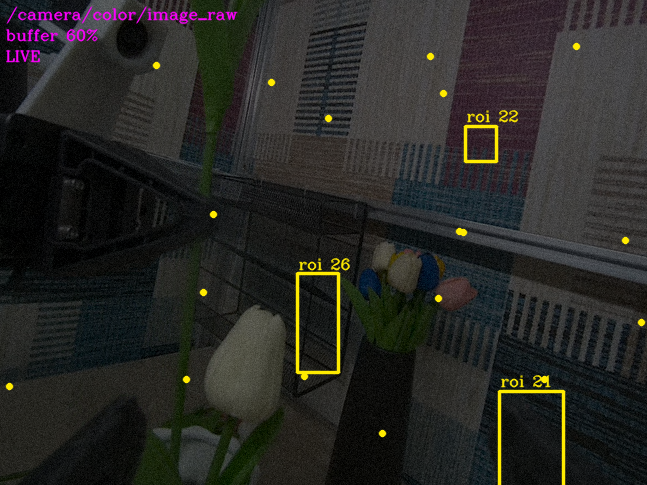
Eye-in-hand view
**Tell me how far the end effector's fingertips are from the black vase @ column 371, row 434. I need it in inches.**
Approximately 17.2 inches

